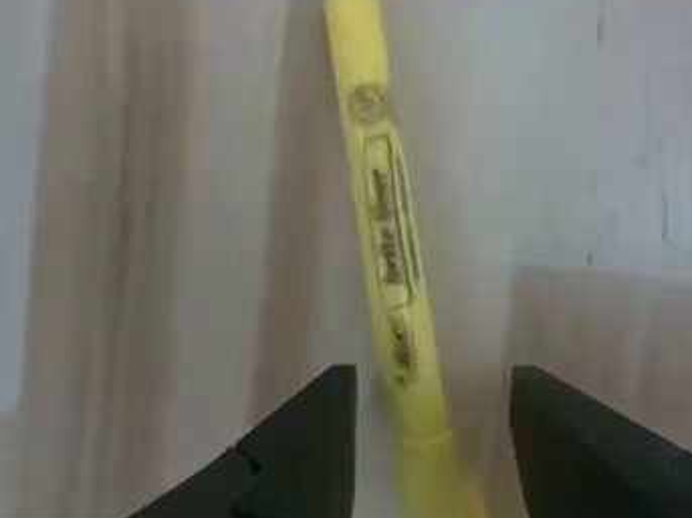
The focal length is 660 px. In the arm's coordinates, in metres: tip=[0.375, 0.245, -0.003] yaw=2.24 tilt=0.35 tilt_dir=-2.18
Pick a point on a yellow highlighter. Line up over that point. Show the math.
Yellow highlighter: at (388, 256)
Spot straight below the gripper: (435, 386)
Gap right in the picture ≈ -0.008 m
Gap up in the picture ≈ 0.022 m
Picture right, in the arm's axes = (cos(yaw), sin(yaw)) = (cos(2.24), sin(2.24)) = (-0.620, 0.784)
Picture up, in the arm's axes = (-sin(yaw), cos(yaw)) = (-0.784, -0.620)
Move = gap right · picture right + gap up · picture up = -0.008 · (-0.620, 0.784) + 0.022 · (-0.784, -0.620) = (-0.012, -0.020) m
Target = tip + move = (0.375, 0.245) + (-0.012, -0.020) = (0.363, 0.225) m
Length of the move = √((-0.012)² + (-0.020)²) = 0.023 m
Lined up before the move (within 0.02 m)? 0.023 ≥ 0.02, so no
